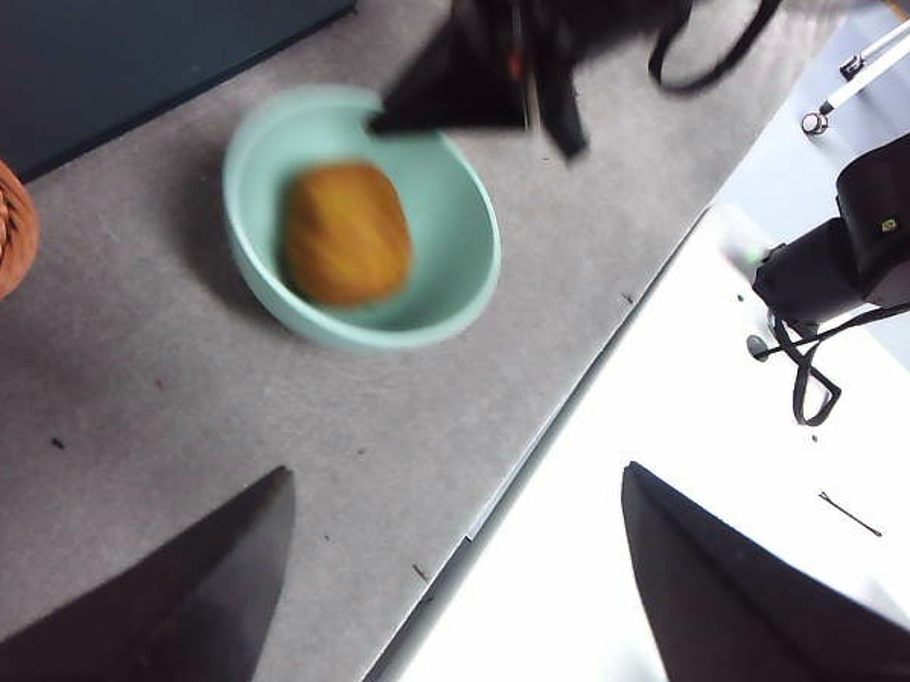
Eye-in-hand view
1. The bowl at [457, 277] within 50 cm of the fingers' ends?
Yes
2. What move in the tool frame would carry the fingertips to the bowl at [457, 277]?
Left: 0.3 cm, down: 2.9 cm and forward: 21.9 cm
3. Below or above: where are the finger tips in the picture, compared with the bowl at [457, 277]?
Below
